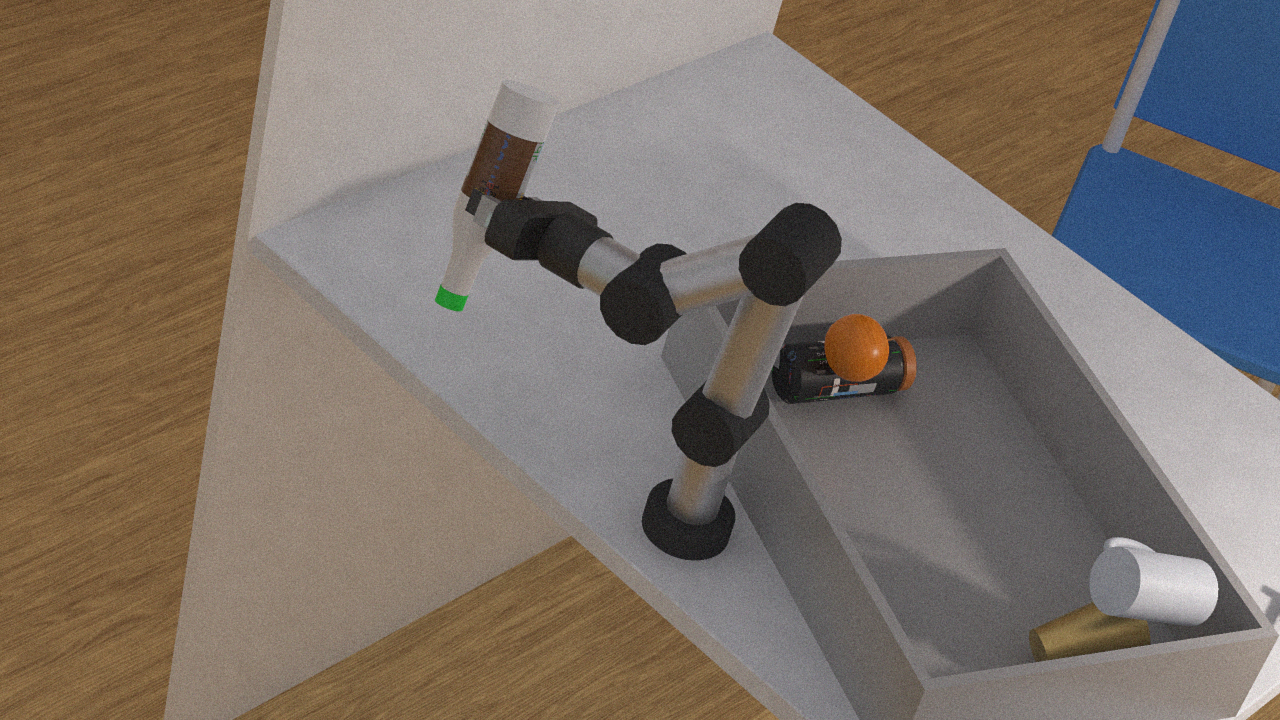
distance from camera to the mug seen at (x=1152, y=584), in feet? Just the number.
Answer: 8.3
Is the bottle seen at (x=496, y=178) more than 5 ft from where the picture was taken? Write 1 for yes and 0 for no.
Answer: 1
Judging from the image, how far is the mug seen at (x=1152, y=584) from the spot at pixel (x=962, y=607), in feet? Just the number.
Answer: 0.7
How far into the scene is the jar seen at (x=820, y=382), counting from the camera, in feet? Just the number.
Answer: 9.3
What's the camera depth reading for the cup seen at (x=1086, y=634), in feet? Just the number.
Answer: 8.5
